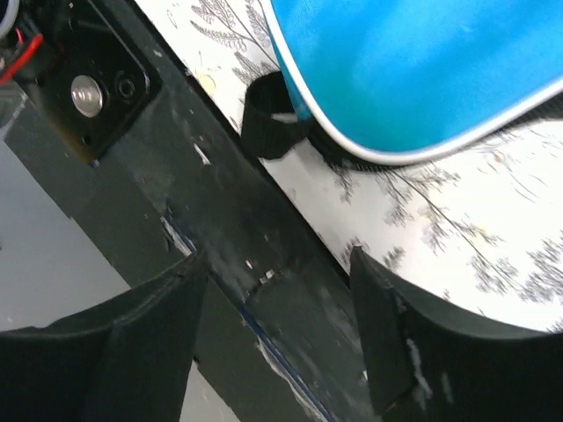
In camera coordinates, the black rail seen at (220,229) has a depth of 19 cm.
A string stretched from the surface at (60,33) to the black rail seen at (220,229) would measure 13 cm.
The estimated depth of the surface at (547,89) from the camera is 12 cm.
